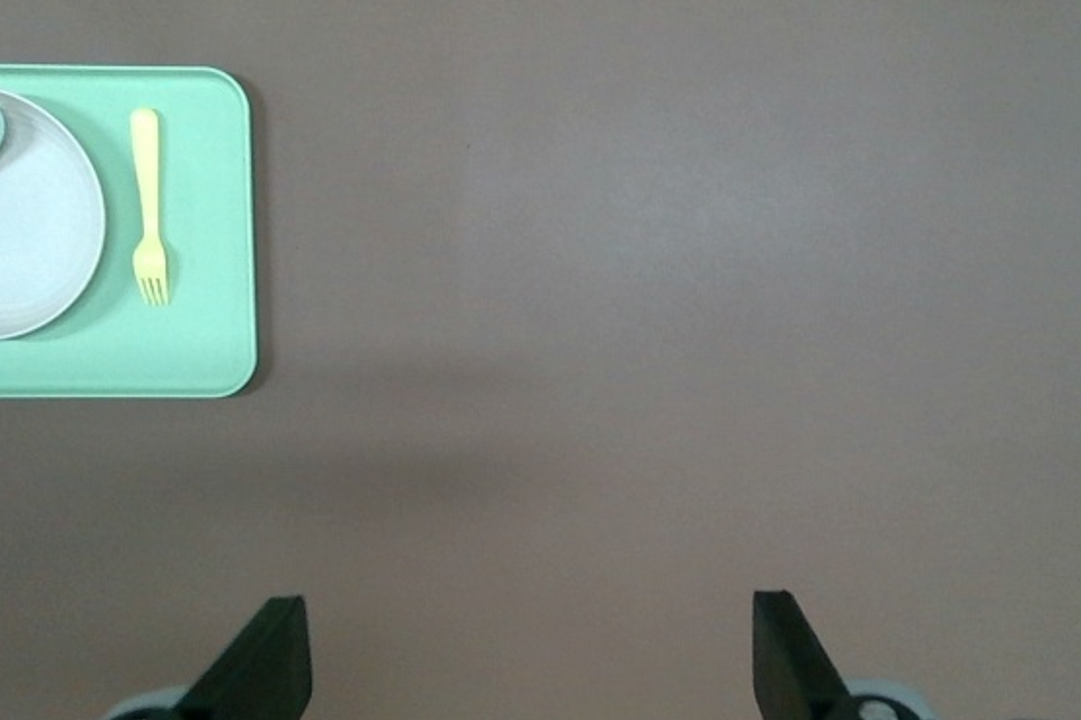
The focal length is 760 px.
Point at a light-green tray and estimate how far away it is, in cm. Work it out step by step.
Position in the image: (115, 347)
Opposite edges: (105, 67), (105, 396)
Span in pixels = 396 - 67 = 329 px
Real span ~ 26.6 cm
Distance = focal length * real span / span in pixels = 760 * 26.6 / 329 = 61.4 cm
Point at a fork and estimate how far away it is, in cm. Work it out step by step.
Position in the image: (145, 131)
Opposite edges: (140, 108), (152, 304)
Span in pixels = sqrt((152 - 140)**2 + (304 - 108)**2) = 196 px
Real span ~ 15.7 cm
Distance = focal length * real span / span in pixels = 760 * 15.7 / 196 = 60.9 cm
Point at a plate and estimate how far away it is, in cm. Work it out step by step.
Position in the image: (28, 215)
Opposite edges: (29, 100), (29, 331)
Span in pixels = 331 - 100 = 231 px
Real span ~ 18.3 cm
Distance = focal length * real span / span in pixels = 760 * 18.3 / 231 = 60.2 cm
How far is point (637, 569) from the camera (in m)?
0.645
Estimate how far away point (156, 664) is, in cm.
64.0
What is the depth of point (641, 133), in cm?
61.6
